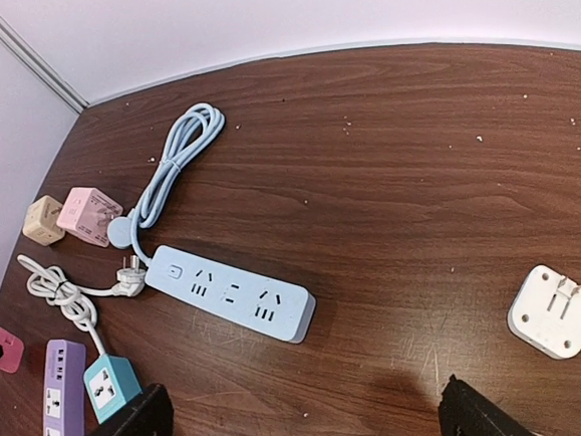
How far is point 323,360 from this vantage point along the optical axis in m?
0.251

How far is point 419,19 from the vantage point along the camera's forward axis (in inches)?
14.46

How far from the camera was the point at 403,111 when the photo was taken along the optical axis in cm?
33.5

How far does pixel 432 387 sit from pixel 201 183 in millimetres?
320

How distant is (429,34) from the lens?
1.230 feet

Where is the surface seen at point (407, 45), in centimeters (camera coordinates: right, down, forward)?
(14.9, -22.2, 38.2)

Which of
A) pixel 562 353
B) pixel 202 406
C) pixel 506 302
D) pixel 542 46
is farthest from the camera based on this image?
pixel 542 46

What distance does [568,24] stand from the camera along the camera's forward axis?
11.08 inches

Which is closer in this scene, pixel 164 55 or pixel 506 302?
pixel 506 302

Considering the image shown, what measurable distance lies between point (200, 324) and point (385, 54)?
379mm

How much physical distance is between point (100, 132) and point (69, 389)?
0.461m

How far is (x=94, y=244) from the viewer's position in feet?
1.380

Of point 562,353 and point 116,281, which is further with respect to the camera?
point 116,281

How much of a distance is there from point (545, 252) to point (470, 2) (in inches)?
12.21

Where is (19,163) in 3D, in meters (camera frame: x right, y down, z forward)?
(-0.598, -0.123, 0.580)

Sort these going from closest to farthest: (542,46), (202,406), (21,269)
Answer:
(202,406)
(542,46)
(21,269)

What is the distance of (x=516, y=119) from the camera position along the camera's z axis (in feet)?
0.925

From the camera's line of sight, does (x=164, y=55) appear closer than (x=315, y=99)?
No

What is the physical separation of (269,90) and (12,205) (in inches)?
23.63

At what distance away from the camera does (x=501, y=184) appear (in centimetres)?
26.0

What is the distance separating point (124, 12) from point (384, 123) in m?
0.462

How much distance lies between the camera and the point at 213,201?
1.212 ft

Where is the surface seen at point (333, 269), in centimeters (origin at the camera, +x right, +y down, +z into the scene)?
(3.6, 4.4, 28.4)
